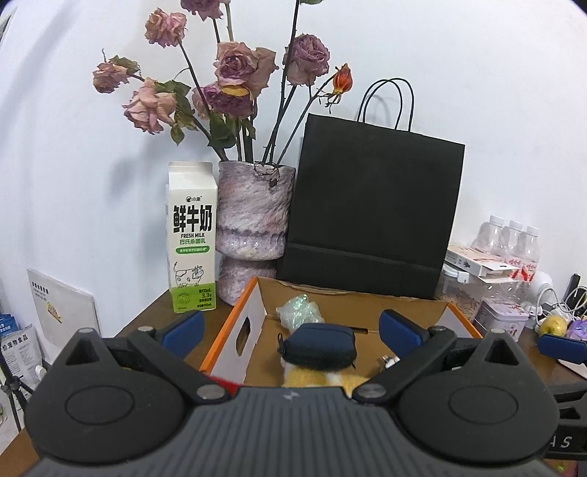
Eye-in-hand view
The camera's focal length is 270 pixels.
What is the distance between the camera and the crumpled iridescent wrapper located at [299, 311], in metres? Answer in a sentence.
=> The crumpled iridescent wrapper located at [299, 311] sits 0.371 metres from the camera.
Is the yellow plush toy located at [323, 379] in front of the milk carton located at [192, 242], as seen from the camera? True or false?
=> True.
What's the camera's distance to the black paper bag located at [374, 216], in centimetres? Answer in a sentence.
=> The depth of the black paper bag located at [374, 216] is 39.1 centimetres.
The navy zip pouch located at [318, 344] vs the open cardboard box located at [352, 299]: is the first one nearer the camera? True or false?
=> True.
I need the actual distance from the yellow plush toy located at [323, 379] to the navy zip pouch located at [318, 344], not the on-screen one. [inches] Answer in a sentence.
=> The distance separating the yellow plush toy located at [323, 379] and the navy zip pouch located at [318, 344] is roughly 1.3 inches.
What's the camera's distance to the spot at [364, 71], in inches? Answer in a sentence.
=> Measured from the camera, the spot at [364, 71] is 16.9 inches away.
